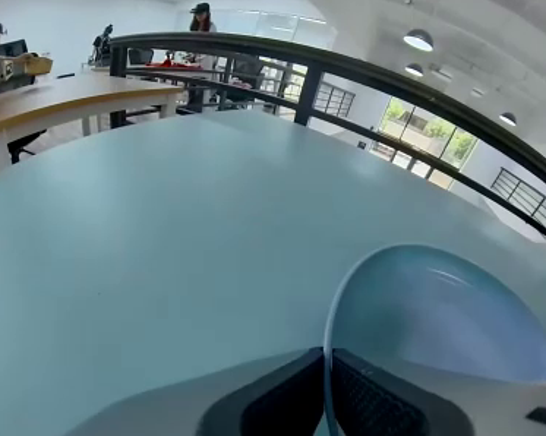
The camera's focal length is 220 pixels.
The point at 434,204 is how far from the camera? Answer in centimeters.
The point at 434,204 lies at roughly 37.6 centimeters from the camera.
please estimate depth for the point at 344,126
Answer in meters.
From the lens, the point at 344,126 is about 0.805 meters away.
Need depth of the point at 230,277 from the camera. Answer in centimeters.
In this image, the depth of the point at 230,277 is roughly 15.7 centimeters.
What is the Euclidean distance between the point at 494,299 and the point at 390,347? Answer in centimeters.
The Euclidean distance from the point at 494,299 to the point at 390,347 measures 13.6 centimeters.
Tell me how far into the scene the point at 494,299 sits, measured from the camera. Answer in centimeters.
The point at 494,299 is at a depth of 13.3 centimeters.
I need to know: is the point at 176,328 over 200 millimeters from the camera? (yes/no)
No
